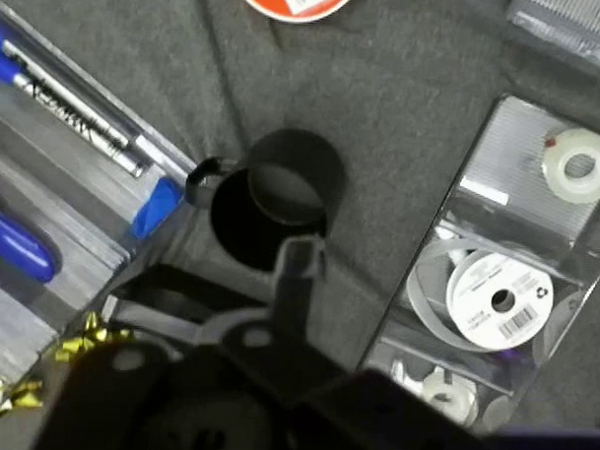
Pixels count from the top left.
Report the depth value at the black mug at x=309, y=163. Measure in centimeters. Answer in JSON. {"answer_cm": 50.9}
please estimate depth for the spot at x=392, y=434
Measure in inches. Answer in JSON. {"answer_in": 3.4}
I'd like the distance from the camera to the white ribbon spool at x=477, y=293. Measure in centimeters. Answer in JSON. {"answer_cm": 56.5}
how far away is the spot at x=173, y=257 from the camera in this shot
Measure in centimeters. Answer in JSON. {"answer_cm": 63.5}
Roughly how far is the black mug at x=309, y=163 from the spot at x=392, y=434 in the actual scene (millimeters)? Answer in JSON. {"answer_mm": 428}
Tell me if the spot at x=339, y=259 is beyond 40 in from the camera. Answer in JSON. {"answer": false}
